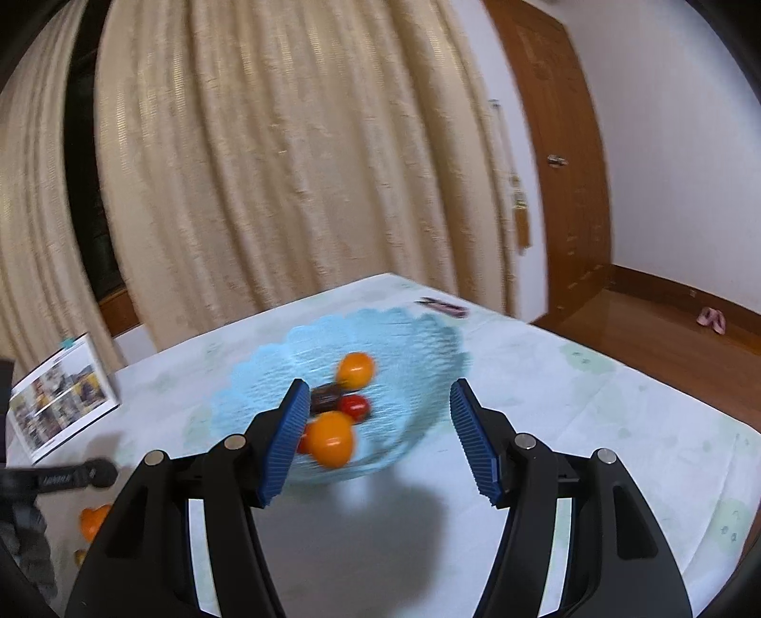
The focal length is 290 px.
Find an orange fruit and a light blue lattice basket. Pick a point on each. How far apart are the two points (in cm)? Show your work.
Orange fruit: at (355, 372), depth ≈ 26.6 cm
Light blue lattice basket: at (418, 355), depth ≈ 27.3 cm
Difference across the image ≈ 6.1 cm
Depth difference = 27.3 - 26.6 = 0.7 cm
Total distance = sqrt(difference across the image^2 + depth difference^2) = sqrt(6.1^2 + 0.7^2) = 6.1 cm
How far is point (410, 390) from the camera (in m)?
0.258
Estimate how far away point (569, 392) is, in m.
0.200
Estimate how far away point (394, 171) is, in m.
0.757
